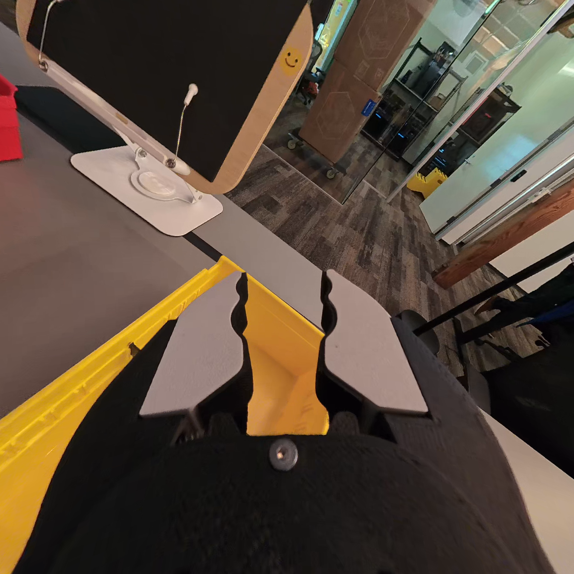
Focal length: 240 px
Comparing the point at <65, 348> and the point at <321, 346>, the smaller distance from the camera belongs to the point at <321, 346>.
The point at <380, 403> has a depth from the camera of 64 millimetres.
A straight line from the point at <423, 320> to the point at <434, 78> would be 5639 millimetres long.
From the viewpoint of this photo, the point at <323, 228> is 2206 millimetres away.
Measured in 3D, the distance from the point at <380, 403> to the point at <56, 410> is 241 millimetres.
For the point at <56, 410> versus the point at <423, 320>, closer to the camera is the point at <56, 410>.
